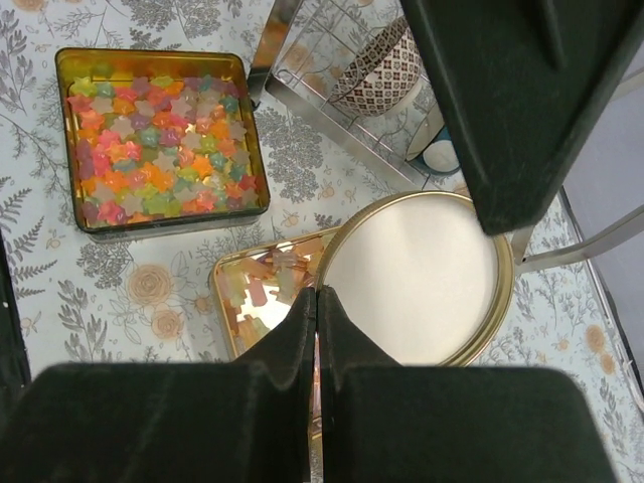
**Question:** So how far away from us is the surface at <206, 140> in this picture? Use cm. A rough figure will do.
**Answer:** 42

**Question:** Along the viewing direction, how far away is the surface at <485, 204>? Use cm. A rough figure will do.
**Answer:** 9

**Question:** Which is further off, the surface at <365, 320> or the surface at <251, 207>?
**Answer:** surface at <251, 207>

**Question:** How far is the surface at <478, 117> from me, looking through this camera? Use cm. A rough figure will do.
**Answer:** 9

**Question:** Is distance camera to the surface at <215, 165> smaller than 65 centimetres?
**Answer:** yes

**Question:** What's the spatial distance between the surface at <485, 204> and the surface at <215, 165>? Use cm. A rough figure will do.
**Answer:** 37

**Question:** Quick sanity check: the surface at <259, 54> more than 70 centimetres out from the camera?
**Answer:** no

